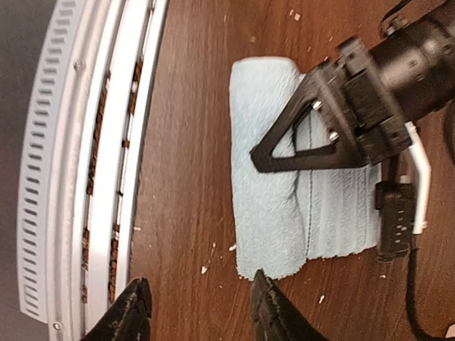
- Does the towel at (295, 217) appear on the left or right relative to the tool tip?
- Right.
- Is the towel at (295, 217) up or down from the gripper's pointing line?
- Down.
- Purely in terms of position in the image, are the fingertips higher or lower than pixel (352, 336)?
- Higher.
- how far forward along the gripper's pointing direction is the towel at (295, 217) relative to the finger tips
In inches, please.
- About 3.8 in.
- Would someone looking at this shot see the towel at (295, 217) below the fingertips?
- No.
